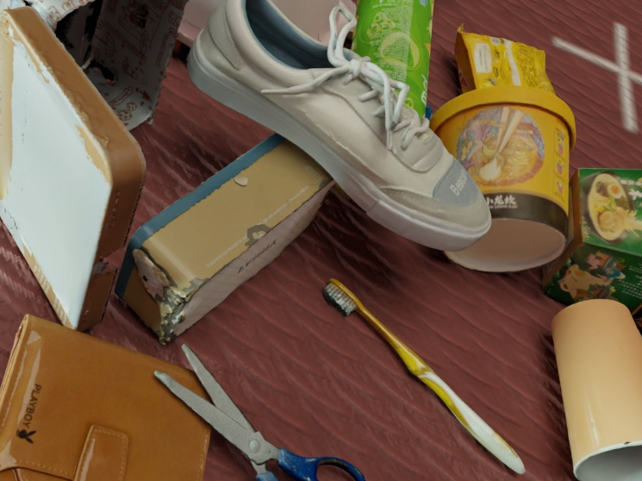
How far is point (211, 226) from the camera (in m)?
0.527
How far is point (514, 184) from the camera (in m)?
0.583
